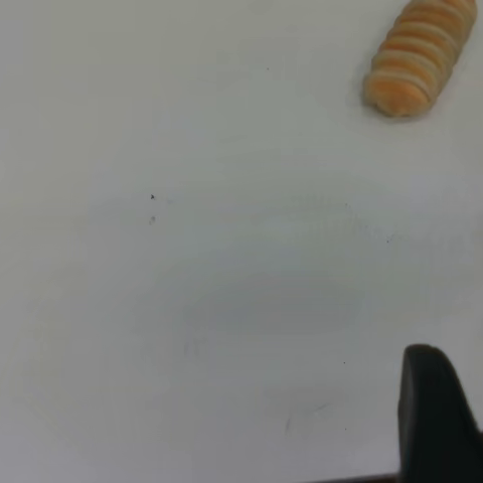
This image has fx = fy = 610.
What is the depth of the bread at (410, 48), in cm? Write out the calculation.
True size ≈ 6.4 cm
Opposite edges: (386, 36), (453, 69)
Size in pixels = √((453 - 386)² + (69 - 36)²) = 75 px
Distance = focal length · true size / size in pixels = 610 · 6.4 / 75 = 52.1 cm
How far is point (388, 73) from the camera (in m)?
0.512
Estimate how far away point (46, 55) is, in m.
0.574
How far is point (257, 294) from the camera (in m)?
0.458
